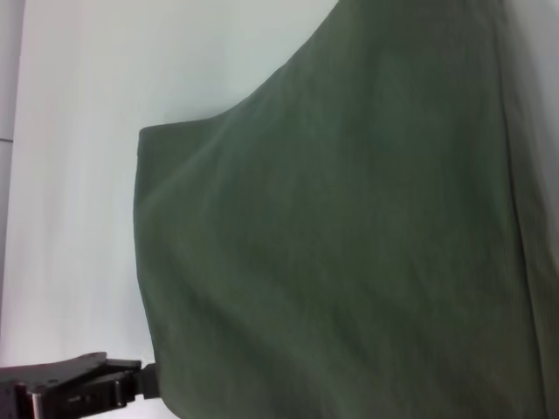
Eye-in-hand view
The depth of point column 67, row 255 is 54.8 centimetres.
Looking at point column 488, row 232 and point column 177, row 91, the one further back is point column 177, row 91.
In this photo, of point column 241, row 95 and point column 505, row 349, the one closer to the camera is point column 505, row 349.
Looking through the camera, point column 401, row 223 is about 23.5 centimetres away.
